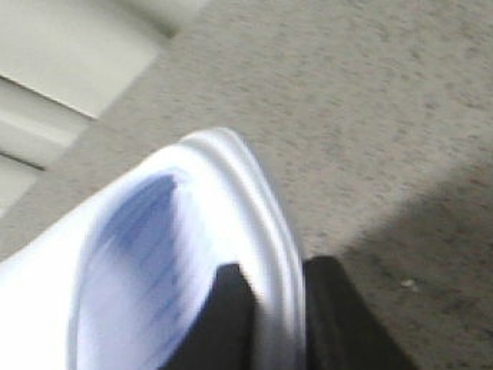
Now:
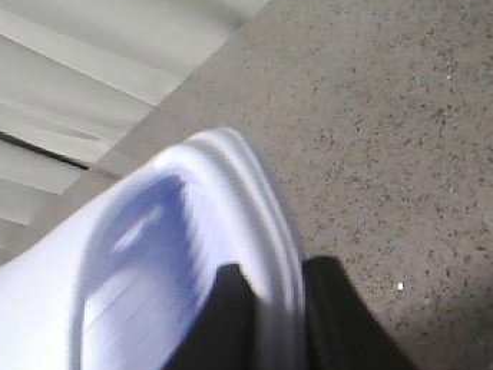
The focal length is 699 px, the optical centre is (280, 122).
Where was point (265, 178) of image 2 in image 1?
moved
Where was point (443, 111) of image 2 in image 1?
out of view
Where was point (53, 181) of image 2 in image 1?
out of view
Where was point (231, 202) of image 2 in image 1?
moved
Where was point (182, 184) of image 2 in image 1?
moved
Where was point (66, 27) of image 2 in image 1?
out of view
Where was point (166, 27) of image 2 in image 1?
out of view
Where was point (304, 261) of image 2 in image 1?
on the gripper
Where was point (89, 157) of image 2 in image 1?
out of view
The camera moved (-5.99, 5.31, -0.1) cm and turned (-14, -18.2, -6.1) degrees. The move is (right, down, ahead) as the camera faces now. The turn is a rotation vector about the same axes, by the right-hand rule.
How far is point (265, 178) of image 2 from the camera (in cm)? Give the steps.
In image 1: it moved, so can't triangulate
Depth ≈ 12.6 cm
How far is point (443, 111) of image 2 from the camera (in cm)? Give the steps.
In image 1: out of view, so can't triangulate
Depth ≈ 43.7 cm
